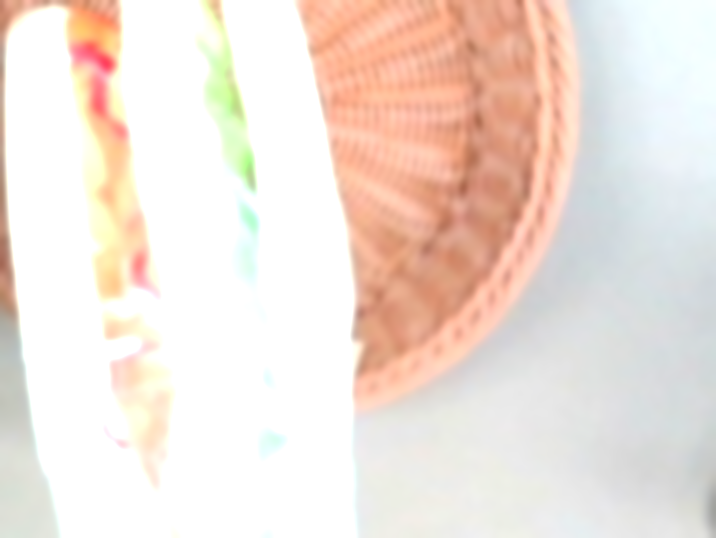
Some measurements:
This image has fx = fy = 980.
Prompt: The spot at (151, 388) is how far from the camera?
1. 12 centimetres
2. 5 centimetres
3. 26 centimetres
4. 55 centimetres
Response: 1.

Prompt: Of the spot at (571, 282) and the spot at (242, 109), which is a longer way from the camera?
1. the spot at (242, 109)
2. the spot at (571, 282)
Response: 2.

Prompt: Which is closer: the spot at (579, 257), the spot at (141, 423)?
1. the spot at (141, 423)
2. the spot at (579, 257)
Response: 1.

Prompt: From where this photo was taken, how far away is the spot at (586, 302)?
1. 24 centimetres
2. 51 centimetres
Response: 2.

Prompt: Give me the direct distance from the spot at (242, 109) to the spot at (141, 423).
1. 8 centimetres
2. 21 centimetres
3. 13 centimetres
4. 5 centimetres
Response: 4.

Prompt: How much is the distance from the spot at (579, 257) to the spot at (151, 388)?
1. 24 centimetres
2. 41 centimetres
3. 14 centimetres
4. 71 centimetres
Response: 2.

